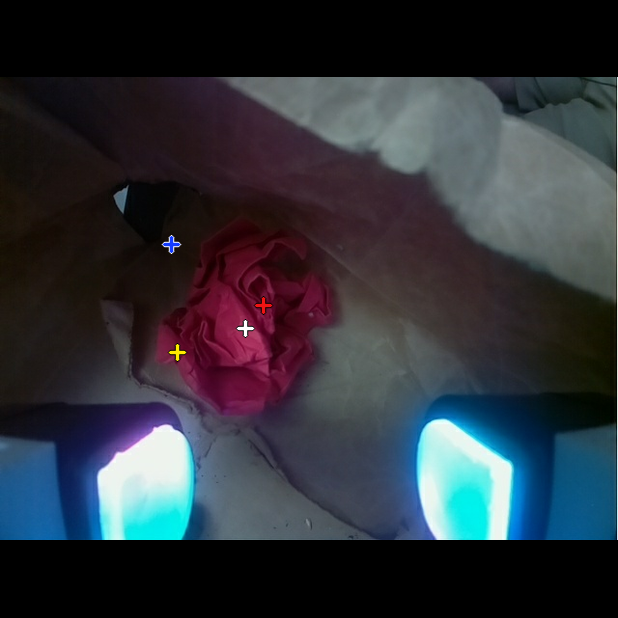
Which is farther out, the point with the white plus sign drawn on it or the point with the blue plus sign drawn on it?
point with the blue plus sign drawn on it
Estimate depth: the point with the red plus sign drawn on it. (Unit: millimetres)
95
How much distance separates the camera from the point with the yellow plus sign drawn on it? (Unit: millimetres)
93
